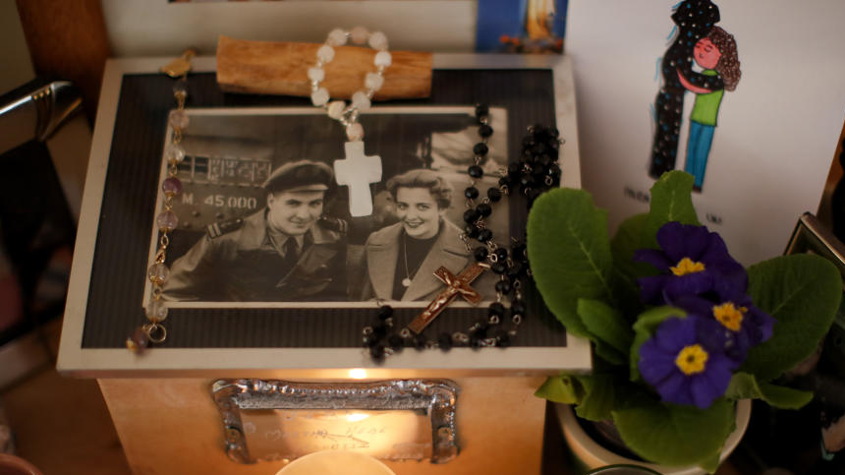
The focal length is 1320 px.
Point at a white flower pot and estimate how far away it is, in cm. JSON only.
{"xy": [606, 458], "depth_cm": 62.0}
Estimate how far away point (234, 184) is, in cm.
63.5
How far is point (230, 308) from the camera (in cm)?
59.9
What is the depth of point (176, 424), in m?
0.62
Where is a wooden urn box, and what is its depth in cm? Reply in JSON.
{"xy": [306, 342], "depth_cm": 59.2}
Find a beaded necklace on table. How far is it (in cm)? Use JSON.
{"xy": [163, 218], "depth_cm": 61.7}
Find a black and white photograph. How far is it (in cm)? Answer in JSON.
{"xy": [310, 218], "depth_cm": 62.5}
